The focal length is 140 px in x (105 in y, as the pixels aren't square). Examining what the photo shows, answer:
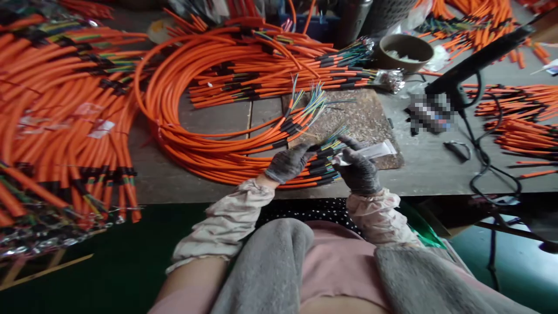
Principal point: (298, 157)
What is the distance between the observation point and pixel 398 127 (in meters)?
0.51

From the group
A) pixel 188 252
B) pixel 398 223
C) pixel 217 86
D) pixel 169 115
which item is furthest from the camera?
pixel 217 86

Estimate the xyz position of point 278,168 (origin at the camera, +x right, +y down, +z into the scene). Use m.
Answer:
(-0.041, 0.031, 0.285)

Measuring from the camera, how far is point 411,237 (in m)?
0.29

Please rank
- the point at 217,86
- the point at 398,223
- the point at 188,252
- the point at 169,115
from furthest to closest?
the point at 217,86 → the point at 169,115 → the point at 398,223 → the point at 188,252

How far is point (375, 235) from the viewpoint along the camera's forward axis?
30.4 cm

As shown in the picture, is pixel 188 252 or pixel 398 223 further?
pixel 398 223

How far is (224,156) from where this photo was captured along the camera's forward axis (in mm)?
423

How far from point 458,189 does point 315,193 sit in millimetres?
485

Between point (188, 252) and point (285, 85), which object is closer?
point (188, 252)

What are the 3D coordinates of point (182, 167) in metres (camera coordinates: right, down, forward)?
(-0.358, 0.039, 0.420)

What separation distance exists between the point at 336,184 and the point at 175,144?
1.714 feet

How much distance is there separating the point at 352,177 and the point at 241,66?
58.2cm

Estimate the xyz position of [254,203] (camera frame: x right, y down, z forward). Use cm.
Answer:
(-8.8, 12.1, 27.0)

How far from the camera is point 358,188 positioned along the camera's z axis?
0.915 ft

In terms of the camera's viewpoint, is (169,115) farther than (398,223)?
Yes

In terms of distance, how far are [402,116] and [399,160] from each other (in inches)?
9.68

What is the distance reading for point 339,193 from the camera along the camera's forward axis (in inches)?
16.58

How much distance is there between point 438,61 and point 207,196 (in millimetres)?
1169

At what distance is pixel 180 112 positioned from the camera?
49.1 cm

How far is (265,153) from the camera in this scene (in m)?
0.45

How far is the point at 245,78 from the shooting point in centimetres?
47.5

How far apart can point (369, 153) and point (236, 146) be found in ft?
1.21
